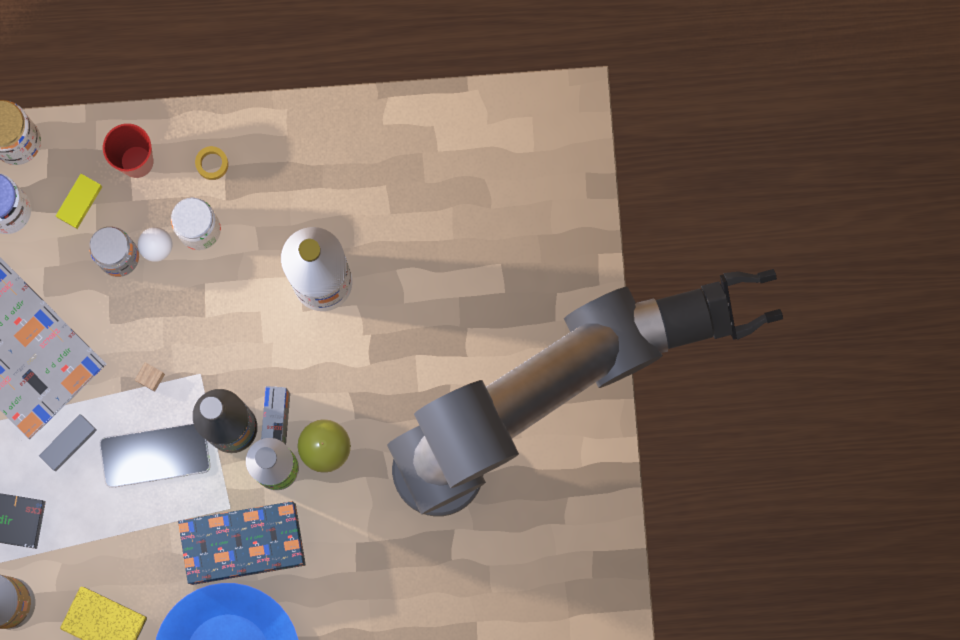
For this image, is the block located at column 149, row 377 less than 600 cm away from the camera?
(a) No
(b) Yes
b
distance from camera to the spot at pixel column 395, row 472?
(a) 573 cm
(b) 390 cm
b
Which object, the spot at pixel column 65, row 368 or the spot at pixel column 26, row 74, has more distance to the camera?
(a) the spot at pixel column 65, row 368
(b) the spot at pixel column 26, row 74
b
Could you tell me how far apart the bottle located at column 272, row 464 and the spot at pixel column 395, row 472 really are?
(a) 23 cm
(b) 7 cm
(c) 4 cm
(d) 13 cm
a
